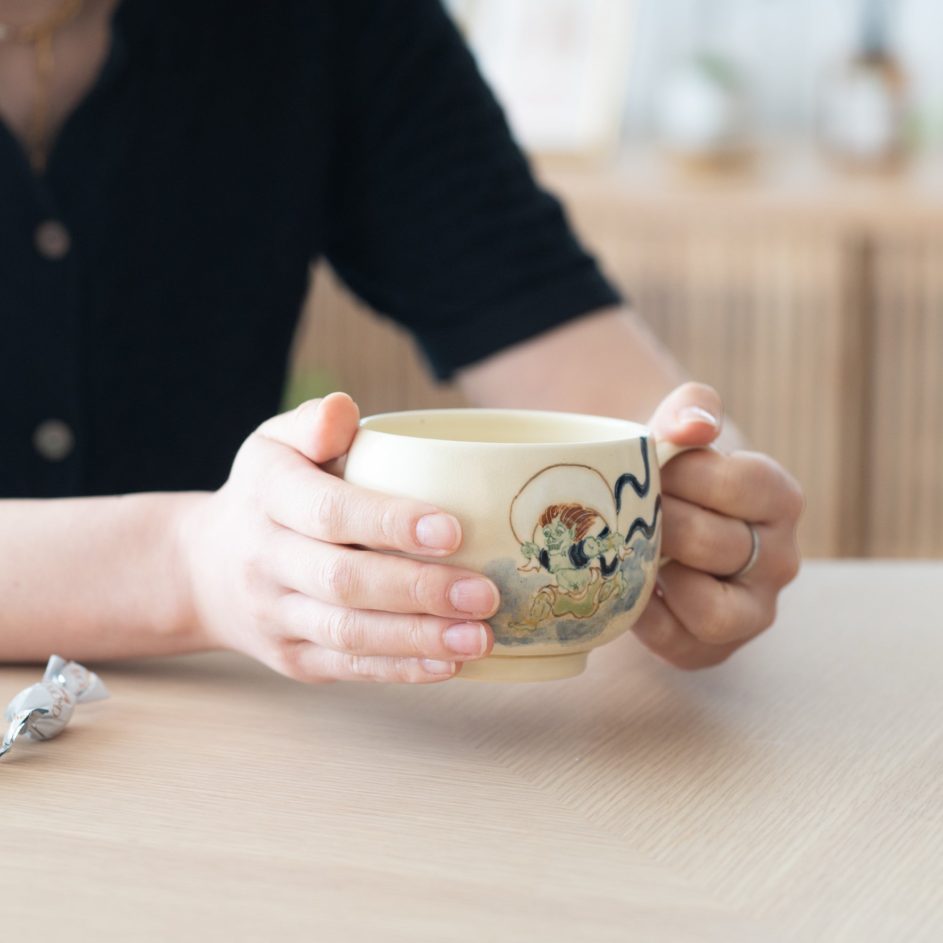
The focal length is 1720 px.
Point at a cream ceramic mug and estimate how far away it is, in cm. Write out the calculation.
Pixel: (533, 519)
Edges: (398, 412), (638, 613)
Apparent span = √((638 - 398)² + (613 - 412)²) = 313 px
Actual span ≈ 9.6 cm
Distance = focal length × actual span / apparent span = 1720 × 9.6 / 313 = 52.8 cm
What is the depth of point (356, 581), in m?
0.517
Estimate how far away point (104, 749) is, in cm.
53.4
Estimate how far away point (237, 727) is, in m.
0.555
